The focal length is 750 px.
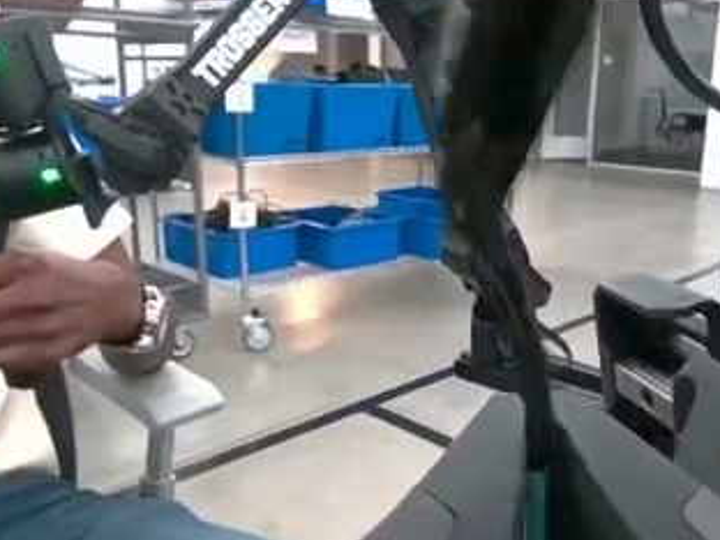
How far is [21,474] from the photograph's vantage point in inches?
31.24

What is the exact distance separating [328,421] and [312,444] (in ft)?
0.521

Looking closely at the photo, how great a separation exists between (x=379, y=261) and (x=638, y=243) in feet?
5.351

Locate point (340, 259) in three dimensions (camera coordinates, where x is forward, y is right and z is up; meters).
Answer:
(3.077, -0.069, 0.040)

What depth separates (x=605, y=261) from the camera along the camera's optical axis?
3.700 meters

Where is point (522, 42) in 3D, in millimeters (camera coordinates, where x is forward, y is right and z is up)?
(64, 14, 20)

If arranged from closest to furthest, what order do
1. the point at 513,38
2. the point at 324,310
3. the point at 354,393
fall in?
the point at 513,38, the point at 354,393, the point at 324,310

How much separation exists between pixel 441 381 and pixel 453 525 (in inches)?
102.72

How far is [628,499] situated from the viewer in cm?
6.7

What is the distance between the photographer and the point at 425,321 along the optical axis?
3298mm

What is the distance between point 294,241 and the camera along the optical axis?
122.25 inches

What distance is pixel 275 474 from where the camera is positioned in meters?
2.056

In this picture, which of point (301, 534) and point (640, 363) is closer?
point (640, 363)

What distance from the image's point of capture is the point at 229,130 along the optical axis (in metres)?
2.801

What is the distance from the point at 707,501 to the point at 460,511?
0.023 metres

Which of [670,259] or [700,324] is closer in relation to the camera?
[700,324]

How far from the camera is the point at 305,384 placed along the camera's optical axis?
2649 millimetres

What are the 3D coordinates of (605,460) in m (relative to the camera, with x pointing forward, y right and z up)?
(0.077, 0.027, -0.021)

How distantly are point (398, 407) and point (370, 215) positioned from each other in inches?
41.66

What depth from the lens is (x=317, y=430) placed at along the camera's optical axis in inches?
90.84

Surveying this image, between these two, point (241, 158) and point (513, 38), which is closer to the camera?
point (513, 38)

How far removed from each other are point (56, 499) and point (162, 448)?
117mm

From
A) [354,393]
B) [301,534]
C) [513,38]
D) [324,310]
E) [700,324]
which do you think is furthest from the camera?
[324,310]
